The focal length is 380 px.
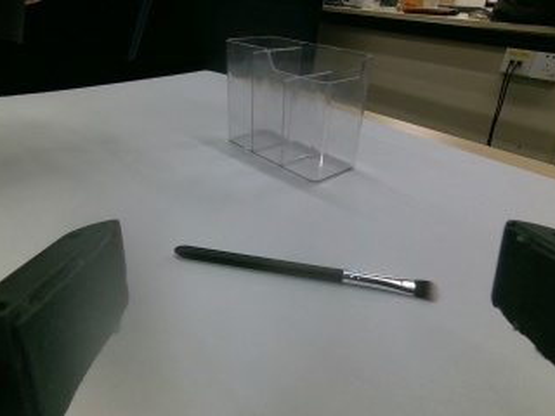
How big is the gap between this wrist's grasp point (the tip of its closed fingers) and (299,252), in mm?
129

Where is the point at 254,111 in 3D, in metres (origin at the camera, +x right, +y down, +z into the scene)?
(-0.022, -0.089, 0.348)

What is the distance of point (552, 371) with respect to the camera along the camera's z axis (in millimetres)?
171

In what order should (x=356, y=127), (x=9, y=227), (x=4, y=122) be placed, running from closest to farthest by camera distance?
(x=9, y=227) < (x=356, y=127) < (x=4, y=122)

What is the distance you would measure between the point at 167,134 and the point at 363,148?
20.9cm

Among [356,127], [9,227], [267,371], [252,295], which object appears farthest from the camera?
[356,127]

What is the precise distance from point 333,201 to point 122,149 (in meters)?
0.213

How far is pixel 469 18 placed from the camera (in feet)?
4.157

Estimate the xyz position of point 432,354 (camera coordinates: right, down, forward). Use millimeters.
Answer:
(73, 69, 177)

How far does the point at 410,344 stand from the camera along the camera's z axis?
0.595ft

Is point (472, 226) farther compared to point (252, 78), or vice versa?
point (252, 78)

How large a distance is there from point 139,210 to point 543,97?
1.430 meters

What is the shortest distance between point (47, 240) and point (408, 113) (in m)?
1.526

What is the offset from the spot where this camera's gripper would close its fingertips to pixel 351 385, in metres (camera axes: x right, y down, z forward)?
(0.024, 0.068, 0.048)

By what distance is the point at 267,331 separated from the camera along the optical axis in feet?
0.603

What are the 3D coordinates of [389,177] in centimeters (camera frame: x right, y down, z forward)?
(10.0, -2.7, 33.7)

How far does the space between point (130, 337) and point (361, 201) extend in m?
0.194

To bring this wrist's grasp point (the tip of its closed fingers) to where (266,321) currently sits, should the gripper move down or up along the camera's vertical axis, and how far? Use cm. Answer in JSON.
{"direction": "down", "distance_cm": 4.9}

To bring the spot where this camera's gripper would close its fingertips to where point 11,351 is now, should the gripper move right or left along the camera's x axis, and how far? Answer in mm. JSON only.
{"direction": "left", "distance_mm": 46}

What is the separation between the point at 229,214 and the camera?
0.903ft

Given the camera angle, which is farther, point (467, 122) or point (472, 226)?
point (467, 122)

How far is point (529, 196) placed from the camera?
317 millimetres

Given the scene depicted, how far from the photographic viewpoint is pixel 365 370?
168 mm

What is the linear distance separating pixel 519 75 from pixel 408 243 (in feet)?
4.349

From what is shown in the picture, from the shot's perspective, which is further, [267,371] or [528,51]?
[528,51]

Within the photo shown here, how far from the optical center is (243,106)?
357 millimetres

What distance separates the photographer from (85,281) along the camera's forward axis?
0.229 ft
